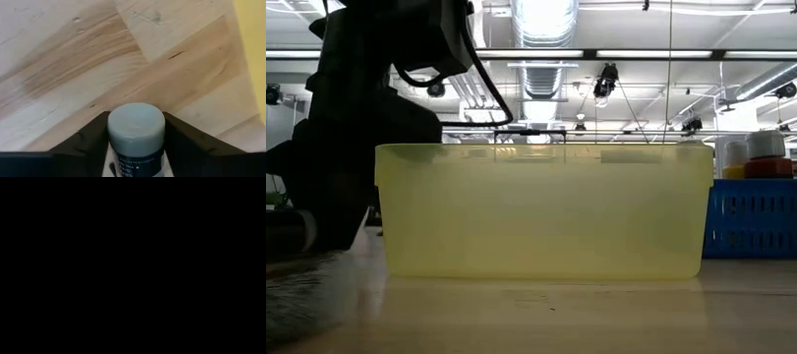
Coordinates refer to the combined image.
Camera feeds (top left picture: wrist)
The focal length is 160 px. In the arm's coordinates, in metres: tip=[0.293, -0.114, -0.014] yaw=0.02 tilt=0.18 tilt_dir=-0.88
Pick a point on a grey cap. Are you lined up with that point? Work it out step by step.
Grey cap: at (135, 129)
Where the gripper would land: (135, 117)
Offset right in the picture ≈ -0.005 m
Offset up in the picture ≈ 0.013 m (measured parallel to the ground, though from here the point appears below the landing spot)
Picture right, in the arm's axes = (cos(yaw), sin(yaw)) = (cos(0.02), sin(0.02)) = (1.000, 0.020)
Picture up, in the arm's axes = (-sin(yaw), cos(yaw)) = (-0.020, 1.000)
Move = offset right × picture right + offset up × picture up = -0.005 × (1.000, 0.020) + 0.013 × (-0.020, 1.000) = (-0.005, 0.013) m
Goal = tip + move = (0.293, -0.114) + (-0.005, 0.013) = (0.288, -0.101) m
Distance to move = √((-0.005)² + 0.013²) = 0.014 m
Lined up (within 0.02 m)? 0.014 < 0.02, so yes
